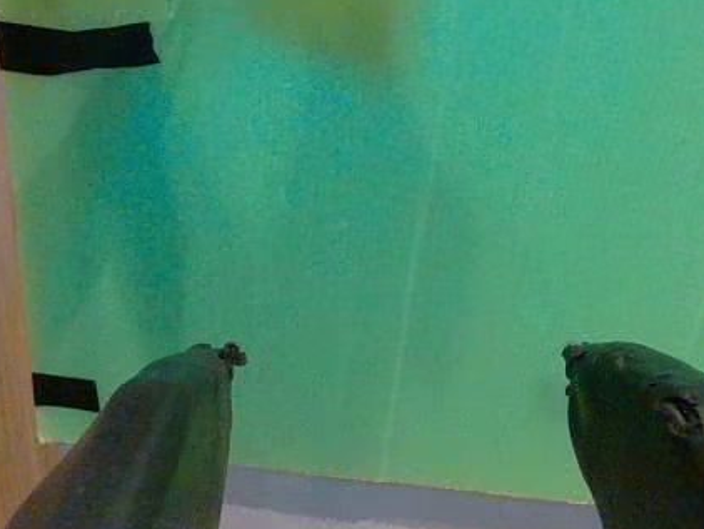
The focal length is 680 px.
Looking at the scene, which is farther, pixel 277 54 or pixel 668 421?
pixel 277 54

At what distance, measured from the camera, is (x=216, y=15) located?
0.245 metres

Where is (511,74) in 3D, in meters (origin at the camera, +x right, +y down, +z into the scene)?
(0.058, -0.069, 0.247)

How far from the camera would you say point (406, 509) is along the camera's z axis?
32.1 centimetres

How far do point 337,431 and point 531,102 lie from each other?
16.0 centimetres

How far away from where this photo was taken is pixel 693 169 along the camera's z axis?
0.255 m

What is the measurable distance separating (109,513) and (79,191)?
0.231m

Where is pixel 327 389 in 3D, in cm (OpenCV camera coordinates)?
(-1.1, 5.5, 29.1)

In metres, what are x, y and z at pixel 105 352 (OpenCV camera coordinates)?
(-0.108, 0.039, 0.291)

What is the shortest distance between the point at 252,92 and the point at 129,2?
0.054 metres

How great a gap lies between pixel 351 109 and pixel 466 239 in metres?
0.067

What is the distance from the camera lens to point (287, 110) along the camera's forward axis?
0.255 metres

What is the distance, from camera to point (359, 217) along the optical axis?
266mm

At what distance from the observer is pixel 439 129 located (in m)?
0.254

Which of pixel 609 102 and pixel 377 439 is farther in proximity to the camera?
pixel 377 439

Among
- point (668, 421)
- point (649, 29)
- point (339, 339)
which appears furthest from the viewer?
point (339, 339)

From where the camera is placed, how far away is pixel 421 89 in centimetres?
25.0

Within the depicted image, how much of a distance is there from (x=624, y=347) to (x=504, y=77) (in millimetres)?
176

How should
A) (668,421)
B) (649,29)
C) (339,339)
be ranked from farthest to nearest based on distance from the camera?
(339,339), (649,29), (668,421)

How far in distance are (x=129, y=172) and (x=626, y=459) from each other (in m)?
0.229

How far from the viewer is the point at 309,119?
0.255 metres

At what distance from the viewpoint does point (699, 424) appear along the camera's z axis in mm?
69
